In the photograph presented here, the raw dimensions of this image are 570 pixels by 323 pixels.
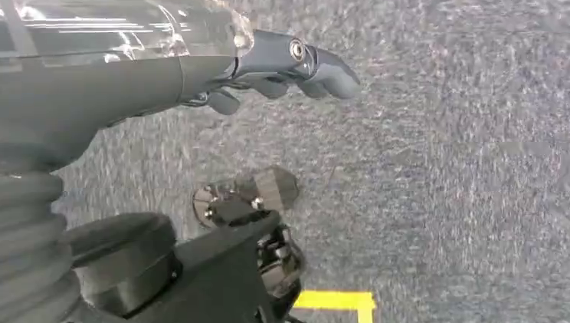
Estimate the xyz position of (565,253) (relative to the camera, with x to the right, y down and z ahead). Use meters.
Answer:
(0.525, 0.172, 0.594)

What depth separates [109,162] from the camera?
60.7 cm

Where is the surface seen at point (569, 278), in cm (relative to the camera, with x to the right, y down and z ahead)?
(53.9, 22.2, 60.1)

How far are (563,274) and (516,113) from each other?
0.323 metres

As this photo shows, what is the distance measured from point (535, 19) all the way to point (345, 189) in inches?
16.81

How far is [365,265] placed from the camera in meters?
0.617

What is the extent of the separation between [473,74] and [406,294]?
419 millimetres

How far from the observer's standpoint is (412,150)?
1.904 ft

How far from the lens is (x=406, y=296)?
62.2cm

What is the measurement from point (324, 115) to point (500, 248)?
413 mm

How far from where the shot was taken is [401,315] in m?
0.629

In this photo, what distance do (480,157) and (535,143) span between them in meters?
0.099

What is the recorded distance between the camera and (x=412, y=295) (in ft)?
2.038

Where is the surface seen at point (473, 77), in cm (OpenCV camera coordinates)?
(32.5, -14.5, 55.8)

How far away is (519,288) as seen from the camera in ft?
1.996

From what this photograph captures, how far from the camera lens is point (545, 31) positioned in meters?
0.544

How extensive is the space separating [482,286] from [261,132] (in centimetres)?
51.1

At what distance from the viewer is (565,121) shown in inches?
22.13
